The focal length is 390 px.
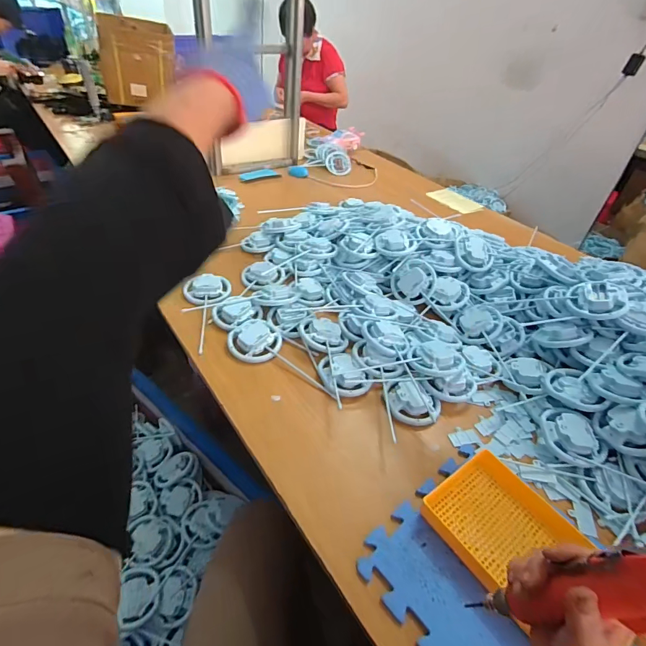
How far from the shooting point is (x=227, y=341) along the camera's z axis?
2.589ft

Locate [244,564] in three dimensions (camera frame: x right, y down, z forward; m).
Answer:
(-0.126, 0.385, 0.625)

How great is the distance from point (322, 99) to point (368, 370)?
7.706 feet

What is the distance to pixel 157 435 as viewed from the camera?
1.12 m

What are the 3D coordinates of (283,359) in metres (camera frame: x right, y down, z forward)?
(-0.079, 0.072, 0.783)

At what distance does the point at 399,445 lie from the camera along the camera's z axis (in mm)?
666

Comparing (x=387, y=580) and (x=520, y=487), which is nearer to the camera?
(x=387, y=580)

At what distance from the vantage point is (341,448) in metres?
0.66

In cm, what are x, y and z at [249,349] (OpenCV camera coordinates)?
(-14.6, 5.2, 77.2)

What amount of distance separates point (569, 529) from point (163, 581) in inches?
31.76

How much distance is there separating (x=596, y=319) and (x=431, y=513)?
1.828 feet

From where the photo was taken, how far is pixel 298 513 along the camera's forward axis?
1.844 ft

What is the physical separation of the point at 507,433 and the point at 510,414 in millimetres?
41

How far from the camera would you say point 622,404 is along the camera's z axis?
0.67 metres

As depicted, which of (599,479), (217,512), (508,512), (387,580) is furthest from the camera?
(217,512)

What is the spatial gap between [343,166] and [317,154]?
13.2 centimetres

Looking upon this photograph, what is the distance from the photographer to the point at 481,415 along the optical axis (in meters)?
0.74

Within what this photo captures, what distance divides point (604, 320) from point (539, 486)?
1.254 ft

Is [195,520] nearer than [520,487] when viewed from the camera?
No

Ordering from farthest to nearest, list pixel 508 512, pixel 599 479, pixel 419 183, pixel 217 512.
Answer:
1. pixel 419 183
2. pixel 217 512
3. pixel 599 479
4. pixel 508 512

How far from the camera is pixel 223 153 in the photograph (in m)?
1.52

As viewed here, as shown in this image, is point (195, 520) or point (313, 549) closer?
point (313, 549)

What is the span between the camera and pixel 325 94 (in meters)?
2.52
